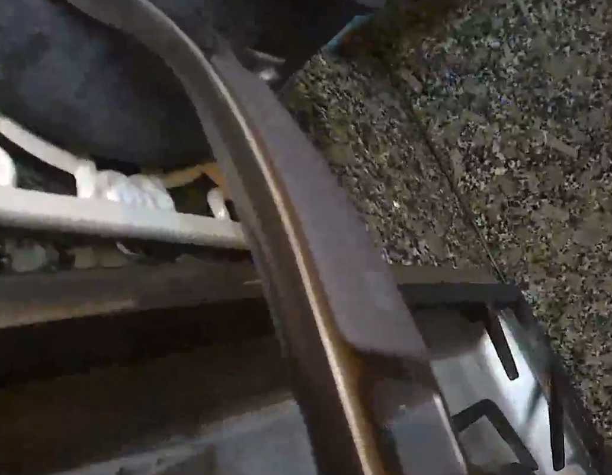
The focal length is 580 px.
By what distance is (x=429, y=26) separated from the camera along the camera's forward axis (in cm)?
55.9

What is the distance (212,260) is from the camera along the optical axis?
24.7cm

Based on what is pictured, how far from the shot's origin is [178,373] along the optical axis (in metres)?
0.183

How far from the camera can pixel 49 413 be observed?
14.8cm

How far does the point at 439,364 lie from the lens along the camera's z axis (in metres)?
0.292

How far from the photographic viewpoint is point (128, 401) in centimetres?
16.6

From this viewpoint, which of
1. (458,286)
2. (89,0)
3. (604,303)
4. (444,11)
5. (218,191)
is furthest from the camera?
(444,11)

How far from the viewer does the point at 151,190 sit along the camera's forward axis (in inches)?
9.08

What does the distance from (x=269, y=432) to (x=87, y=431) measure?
0.068 m

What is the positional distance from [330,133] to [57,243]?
0.797 feet

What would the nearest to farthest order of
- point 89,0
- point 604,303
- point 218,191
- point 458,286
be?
1. point 89,0
2. point 218,191
3. point 458,286
4. point 604,303

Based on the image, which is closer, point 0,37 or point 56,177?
point 0,37

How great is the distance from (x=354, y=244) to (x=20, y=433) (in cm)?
9.9

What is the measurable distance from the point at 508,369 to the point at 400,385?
296mm

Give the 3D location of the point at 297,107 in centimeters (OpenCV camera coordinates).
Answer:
(-0.7, -8.8, 40.1)

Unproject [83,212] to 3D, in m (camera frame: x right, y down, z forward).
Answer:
(-0.074, -0.009, 0.200)

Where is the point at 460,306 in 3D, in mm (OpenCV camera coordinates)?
(92, 41, 344)

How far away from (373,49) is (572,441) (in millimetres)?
416

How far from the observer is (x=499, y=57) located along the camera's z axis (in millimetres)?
512

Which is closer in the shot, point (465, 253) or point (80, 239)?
point (80, 239)

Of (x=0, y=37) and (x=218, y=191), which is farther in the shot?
(x=218, y=191)

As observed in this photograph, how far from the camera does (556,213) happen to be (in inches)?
18.64

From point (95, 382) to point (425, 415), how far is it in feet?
0.369
